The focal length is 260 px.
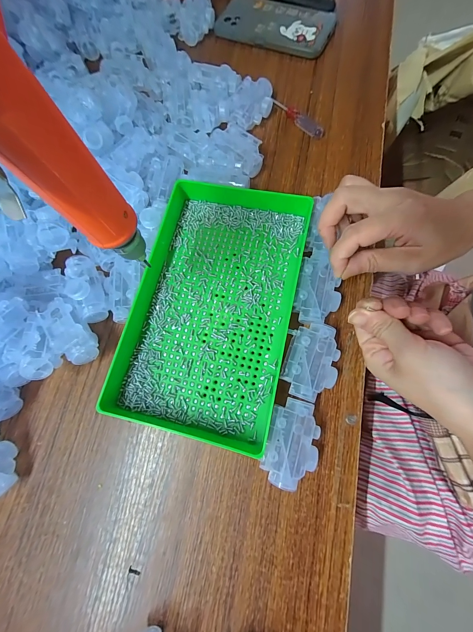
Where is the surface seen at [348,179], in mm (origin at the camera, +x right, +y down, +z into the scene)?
(95, -116, 224)

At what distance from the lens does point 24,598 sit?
224mm

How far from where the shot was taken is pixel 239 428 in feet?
0.778

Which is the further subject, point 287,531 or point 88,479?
point 88,479

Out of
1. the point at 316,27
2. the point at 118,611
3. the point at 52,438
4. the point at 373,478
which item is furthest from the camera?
the point at 316,27

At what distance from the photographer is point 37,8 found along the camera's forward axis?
0.354 metres

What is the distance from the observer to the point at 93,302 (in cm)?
26.3

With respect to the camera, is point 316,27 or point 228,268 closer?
point 228,268

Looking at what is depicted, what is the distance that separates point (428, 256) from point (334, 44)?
35.3cm

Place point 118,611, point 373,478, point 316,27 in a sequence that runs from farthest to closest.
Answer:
point 316,27, point 373,478, point 118,611

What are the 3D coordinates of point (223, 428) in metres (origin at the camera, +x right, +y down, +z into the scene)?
(-0.012, 0.101, 0.238)

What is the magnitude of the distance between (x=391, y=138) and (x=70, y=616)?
0.831 metres

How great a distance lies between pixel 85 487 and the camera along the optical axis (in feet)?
0.806

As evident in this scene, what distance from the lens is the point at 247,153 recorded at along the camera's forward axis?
30.0 centimetres

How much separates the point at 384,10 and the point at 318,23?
0.107m

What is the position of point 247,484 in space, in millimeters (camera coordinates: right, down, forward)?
(10, 150, 236)

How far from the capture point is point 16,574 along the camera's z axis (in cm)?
23.0

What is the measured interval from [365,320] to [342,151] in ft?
0.748

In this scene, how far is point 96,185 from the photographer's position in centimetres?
14.4

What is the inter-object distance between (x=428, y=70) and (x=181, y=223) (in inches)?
23.20

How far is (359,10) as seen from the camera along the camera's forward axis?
1.230 ft

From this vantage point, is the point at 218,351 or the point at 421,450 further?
the point at 421,450

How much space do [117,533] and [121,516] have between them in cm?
1.3
